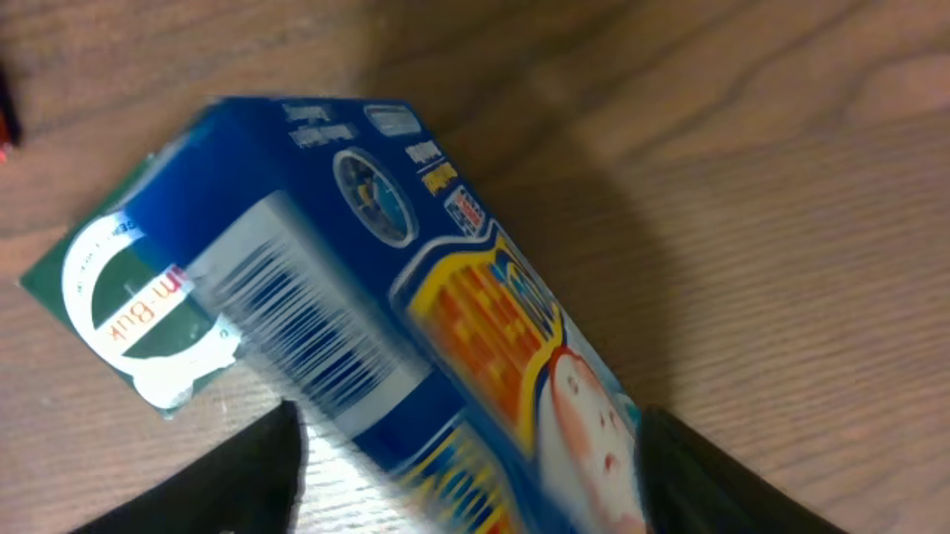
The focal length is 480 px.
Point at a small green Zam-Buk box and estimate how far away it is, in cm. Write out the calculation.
Position in the image: (120, 301)
Endpoints: (86, 220), (224, 367)
Size in pixels = sqrt((224 - 86)^2 + (367 - 220)^2) = 202 px
True size ≈ 6.0 cm
Depth = focal length * true size / size in pixels = 480 * 6.0 / 202 = 14.3 cm
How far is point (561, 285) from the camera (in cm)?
17.6
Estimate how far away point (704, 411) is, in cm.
18.9
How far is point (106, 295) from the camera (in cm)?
14.8
